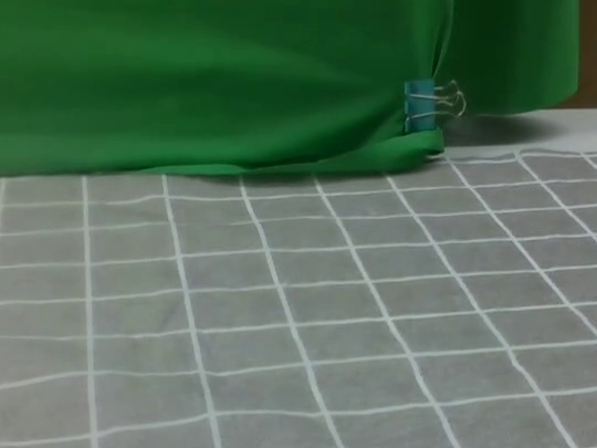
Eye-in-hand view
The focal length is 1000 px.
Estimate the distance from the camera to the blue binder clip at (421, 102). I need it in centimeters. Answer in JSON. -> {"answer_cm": 62.1}
